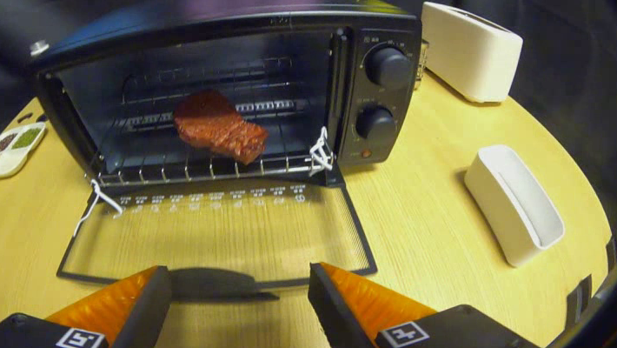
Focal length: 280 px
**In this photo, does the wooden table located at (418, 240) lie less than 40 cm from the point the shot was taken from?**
Yep.

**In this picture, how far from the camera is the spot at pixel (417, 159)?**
32.9 cm.

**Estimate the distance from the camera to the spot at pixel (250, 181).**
28.8 cm.

